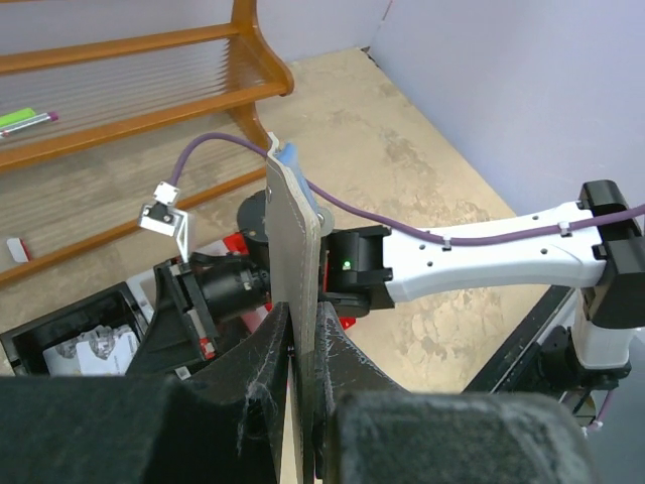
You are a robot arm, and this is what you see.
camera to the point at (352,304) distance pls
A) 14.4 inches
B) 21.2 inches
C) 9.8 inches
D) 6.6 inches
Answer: A)
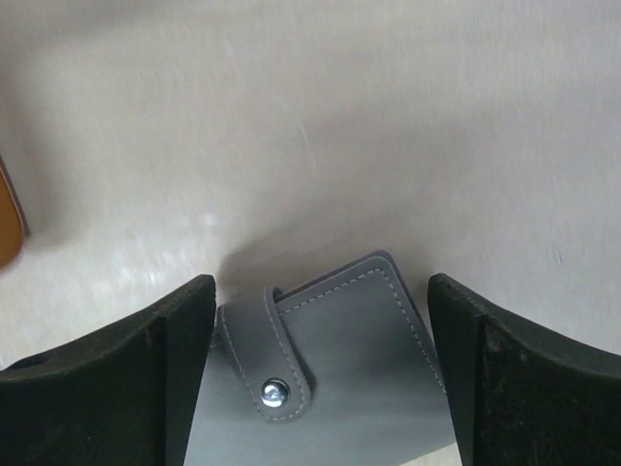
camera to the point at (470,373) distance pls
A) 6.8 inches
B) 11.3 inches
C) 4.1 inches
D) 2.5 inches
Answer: C)
